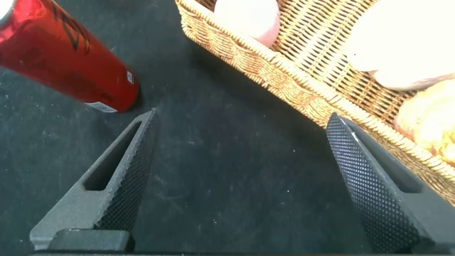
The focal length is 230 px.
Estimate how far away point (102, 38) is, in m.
0.28
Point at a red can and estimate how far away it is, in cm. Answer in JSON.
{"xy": [51, 50], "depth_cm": 14.4}
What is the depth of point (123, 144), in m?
0.10
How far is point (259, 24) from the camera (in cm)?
20.8
